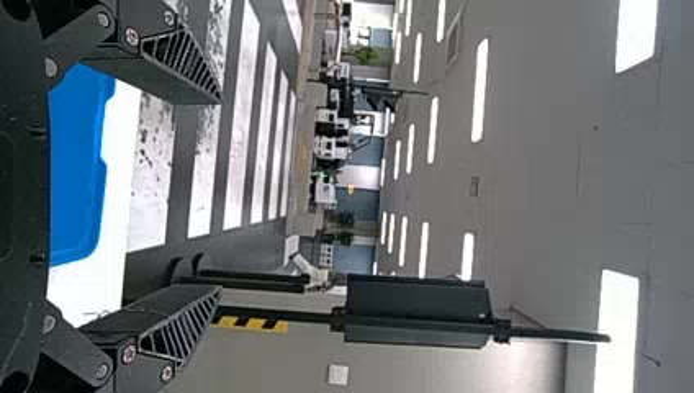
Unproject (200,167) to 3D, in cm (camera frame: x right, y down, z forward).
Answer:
(-110.7, -20.6, 266.4)

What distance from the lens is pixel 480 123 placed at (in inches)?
173.94

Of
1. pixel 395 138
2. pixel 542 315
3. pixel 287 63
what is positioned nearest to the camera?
pixel 542 315

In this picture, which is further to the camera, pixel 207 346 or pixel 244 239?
pixel 244 239

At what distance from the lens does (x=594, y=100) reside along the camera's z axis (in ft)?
7.65

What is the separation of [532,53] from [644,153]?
69.61 inches

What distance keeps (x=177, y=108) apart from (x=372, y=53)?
30.771ft

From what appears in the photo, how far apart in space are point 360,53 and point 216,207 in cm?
887.3

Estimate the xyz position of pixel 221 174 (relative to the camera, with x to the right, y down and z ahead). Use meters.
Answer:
(-1.114, -0.185, 3.139)

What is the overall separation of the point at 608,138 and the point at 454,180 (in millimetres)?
3080

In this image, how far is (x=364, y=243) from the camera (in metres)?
12.54

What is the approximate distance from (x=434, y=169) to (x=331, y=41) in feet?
15.98

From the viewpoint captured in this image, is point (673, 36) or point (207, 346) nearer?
point (673, 36)

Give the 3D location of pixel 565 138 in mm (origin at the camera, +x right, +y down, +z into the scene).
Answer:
(1626, -424, 2622)

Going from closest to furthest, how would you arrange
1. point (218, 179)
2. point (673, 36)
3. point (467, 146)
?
1. point (673, 36)
2. point (218, 179)
3. point (467, 146)

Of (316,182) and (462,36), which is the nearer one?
(462,36)

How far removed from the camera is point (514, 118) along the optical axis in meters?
3.52

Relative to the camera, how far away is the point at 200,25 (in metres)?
2.45

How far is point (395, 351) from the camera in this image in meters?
2.39

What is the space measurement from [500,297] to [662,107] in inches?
86.79

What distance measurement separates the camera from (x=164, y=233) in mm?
2223

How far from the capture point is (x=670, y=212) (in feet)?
5.59

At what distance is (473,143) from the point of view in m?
4.60
